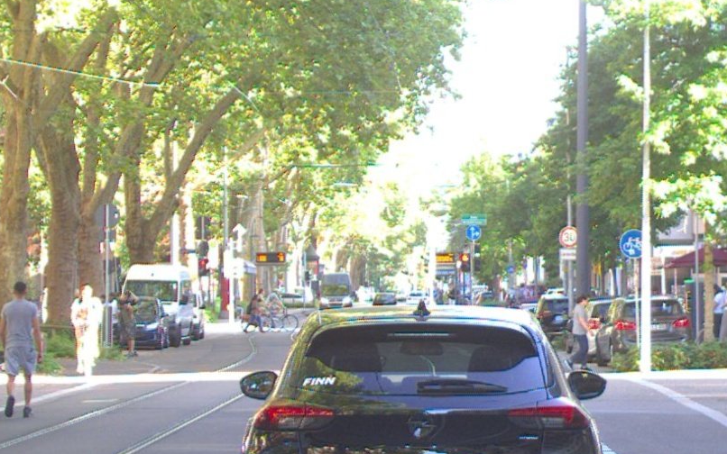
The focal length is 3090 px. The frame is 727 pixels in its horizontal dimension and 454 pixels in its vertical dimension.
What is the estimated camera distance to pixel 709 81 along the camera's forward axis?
63.8 m

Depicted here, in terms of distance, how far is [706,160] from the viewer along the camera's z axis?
2486 inches

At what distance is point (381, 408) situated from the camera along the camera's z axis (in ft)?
45.0

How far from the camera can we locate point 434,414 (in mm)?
13656

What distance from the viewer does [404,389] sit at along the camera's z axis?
45.2 ft

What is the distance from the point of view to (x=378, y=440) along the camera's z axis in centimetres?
1369
